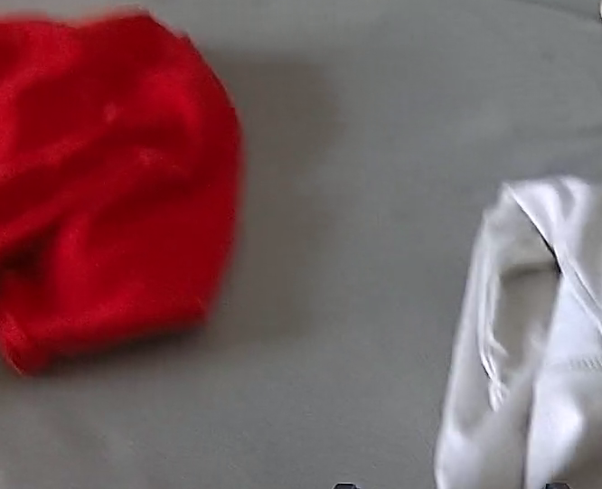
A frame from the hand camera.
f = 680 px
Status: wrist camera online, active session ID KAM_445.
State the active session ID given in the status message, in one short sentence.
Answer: The active session ID is KAM_445.
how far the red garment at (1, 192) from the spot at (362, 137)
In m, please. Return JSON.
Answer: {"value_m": 0.194}
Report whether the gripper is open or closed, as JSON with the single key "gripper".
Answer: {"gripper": "open"}
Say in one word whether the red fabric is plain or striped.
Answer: Plain
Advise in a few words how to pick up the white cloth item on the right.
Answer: Pinch a fold and lift gently.
